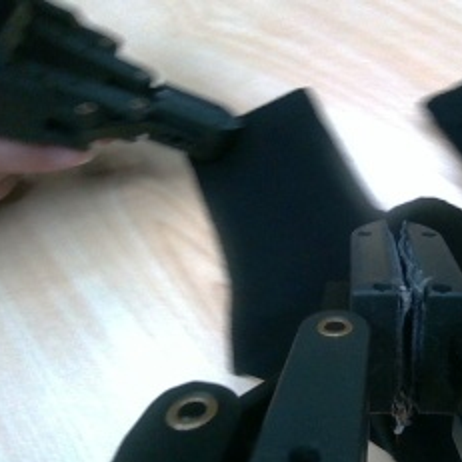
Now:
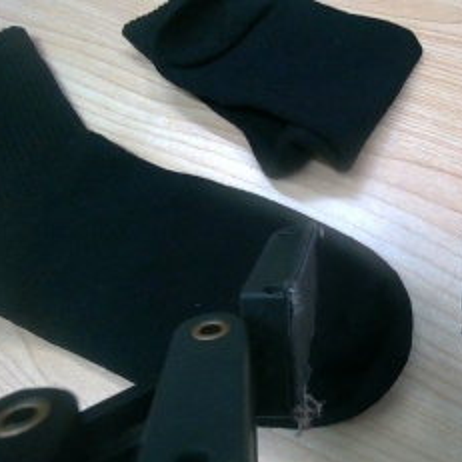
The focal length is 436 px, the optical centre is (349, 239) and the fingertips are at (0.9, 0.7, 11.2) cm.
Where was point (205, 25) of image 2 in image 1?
out of view
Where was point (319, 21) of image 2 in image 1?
out of view
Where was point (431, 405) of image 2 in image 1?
out of view
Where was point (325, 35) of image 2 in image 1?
out of view
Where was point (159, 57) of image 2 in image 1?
[461, 137]
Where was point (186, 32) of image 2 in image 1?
out of view
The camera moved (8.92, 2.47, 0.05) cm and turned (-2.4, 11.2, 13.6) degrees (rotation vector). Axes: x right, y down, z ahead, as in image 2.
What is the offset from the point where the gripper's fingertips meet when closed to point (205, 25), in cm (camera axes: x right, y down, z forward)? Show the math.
Match in image 1: out of view, so can't triangulate
Depth by eye: about 21.2 cm
Right of the camera = (x - centre x) * depth / focal length = (205 - 349) * 21.2 / 436 = -7.0 cm
Down from the camera = (y - centre y) * depth / focal length = (25 - 239) * 21.2 / 436 = -10.4 cm
Offset = (right, down, depth) - fingertips = (-7.0, -10.4, 21.2) - (0.9, 0.7, 11.2) = (-7.9, -11.1, 10.0) cm
Between the fingers? no
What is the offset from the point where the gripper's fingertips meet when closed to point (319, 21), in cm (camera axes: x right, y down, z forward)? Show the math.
Match in image 1: out of view, so can't triangulate
Depth by eye: about 21.1 cm
Right of the camera = (x - centre x) * depth / focal length = (319 - 349) * 21.1 / 436 = -1.5 cm
Down from the camera = (y - centre y) * depth / focal length = (21 - 239) * 21.1 / 436 = -10.6 cm
Offset = (right, down, depth) - fingertips = (-1.5, -10.6, 21.1) - (0.9, 0.7, 11.2) = (-2.4, -11.3, 9.9) cm
Between the fingers? no
